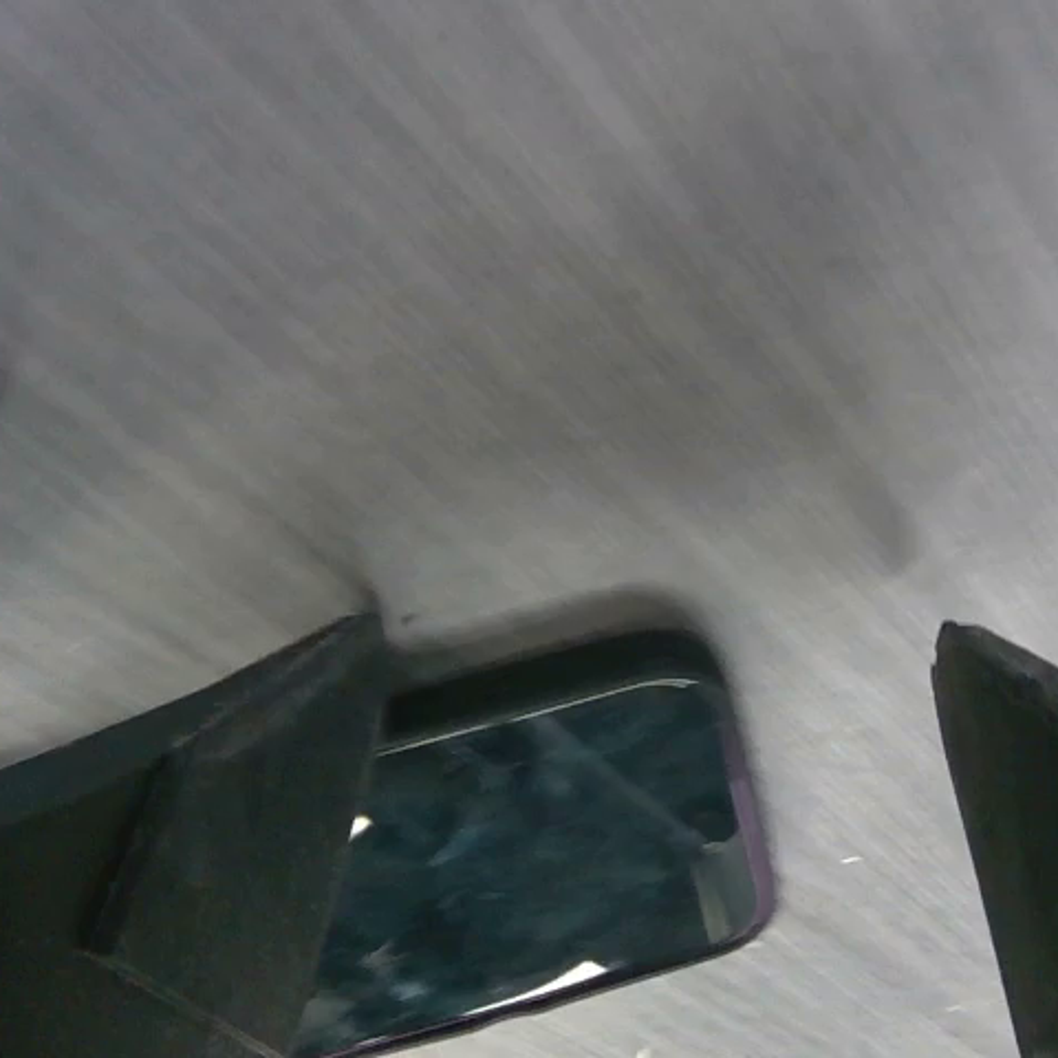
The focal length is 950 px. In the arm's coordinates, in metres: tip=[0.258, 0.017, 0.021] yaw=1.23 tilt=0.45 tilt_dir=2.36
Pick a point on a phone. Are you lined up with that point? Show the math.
Phone: at (558, 858)
Going straight down, the gripper lands at: (639, 610)
Gap right in the picture ≈ -0.017 m
Gap up in the picture ≈ -0.046 m
Picture right, in the arm's axes = (cos(yaw), sin(yaw)) = (cos(1.23), sin(1.23)) = (0.334, 0.942)
Picture up, in the arm's axes = (-sin(yaw), cos(yaw)) = (-0.942, 0.334)
Move = gap right · picture right + gap up · picture up = -0.017 · (0.334, 0.942) + (-0.046) · (-0.942, 0.334) = (0.038, -0.031) m
New position = tip + move = (0.258, 0.017) + (0.038, -0.031) = (0.296, -0.014) m
Distance to move = √(0.038² + (-0.031)²) = 0.049 m
Lined up (within 0.02 m)? 0.049 ≥ 0.02, so no
